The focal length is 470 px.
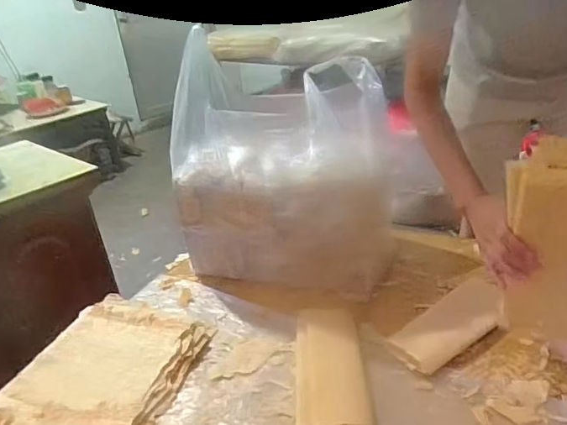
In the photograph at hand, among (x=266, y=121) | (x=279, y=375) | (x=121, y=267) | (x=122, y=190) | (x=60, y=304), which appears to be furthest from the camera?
(x=122, y=190)

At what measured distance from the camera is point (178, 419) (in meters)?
0.739

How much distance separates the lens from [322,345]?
2.666 ft

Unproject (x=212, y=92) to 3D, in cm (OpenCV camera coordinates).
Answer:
(-13.8, -23.5, 92.8)

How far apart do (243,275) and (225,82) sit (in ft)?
1.348

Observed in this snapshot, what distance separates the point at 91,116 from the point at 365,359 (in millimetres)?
1865

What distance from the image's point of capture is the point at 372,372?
780 mm

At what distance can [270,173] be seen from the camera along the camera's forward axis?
930mm

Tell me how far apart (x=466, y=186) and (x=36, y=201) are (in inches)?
38.09

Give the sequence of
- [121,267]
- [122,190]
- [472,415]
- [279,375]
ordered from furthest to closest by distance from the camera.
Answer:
[122,190] > [121,267] > [279,375] > [472,415]

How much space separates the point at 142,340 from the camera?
2.915 feet

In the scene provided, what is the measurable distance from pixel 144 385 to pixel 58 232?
58.5cm

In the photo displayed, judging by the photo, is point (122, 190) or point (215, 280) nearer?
point (215, 280)

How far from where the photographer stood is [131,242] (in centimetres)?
229.1

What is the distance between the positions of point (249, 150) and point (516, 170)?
0.494m

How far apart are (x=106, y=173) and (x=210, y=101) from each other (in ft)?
4.866

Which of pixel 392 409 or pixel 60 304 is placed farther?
pixel 60 304

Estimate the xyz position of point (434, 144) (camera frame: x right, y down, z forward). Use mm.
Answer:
(277, -124, 864)

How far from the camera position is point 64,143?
2.023m

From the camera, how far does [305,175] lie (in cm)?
91.8

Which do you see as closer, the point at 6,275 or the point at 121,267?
the point at 6,275

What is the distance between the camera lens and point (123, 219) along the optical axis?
2.279 meters

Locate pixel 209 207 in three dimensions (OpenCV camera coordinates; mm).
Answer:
(-159, -12, 1016)
